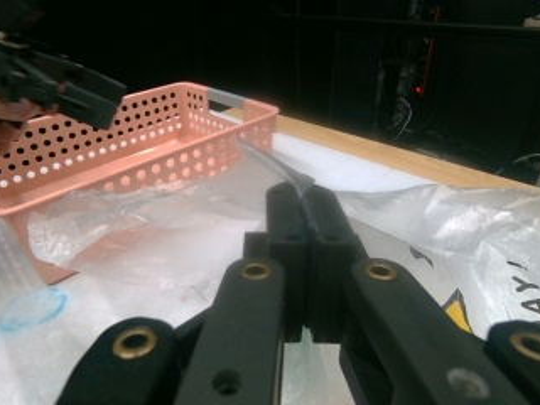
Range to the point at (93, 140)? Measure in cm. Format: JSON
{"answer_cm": 48.3}
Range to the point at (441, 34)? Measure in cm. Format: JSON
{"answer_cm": 96.3}
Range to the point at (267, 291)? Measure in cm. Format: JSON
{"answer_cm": 6.7}
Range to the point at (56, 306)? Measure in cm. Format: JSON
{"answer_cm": 29.1}
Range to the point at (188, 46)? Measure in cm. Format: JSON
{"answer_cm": 132.4}
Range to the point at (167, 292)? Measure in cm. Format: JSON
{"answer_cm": 29.7}
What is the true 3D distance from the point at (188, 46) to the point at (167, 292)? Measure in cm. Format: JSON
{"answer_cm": 122.8}
